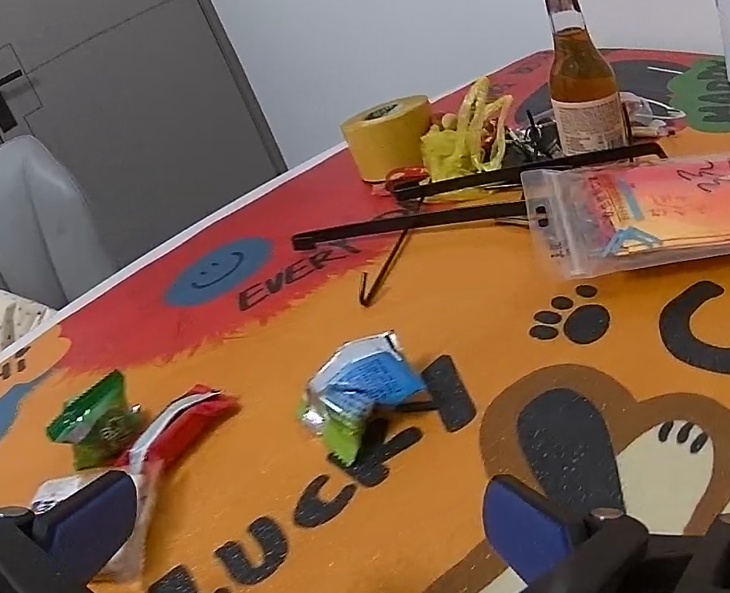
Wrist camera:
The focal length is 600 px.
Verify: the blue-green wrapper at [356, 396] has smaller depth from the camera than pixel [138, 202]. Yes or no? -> yes
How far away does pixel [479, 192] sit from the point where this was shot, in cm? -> about 41.7 cm
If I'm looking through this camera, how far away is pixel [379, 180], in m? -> about 0.497 m
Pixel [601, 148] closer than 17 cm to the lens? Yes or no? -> no
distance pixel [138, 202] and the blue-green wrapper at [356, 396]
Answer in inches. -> about 72.0 in
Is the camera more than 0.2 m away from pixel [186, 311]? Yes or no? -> yes
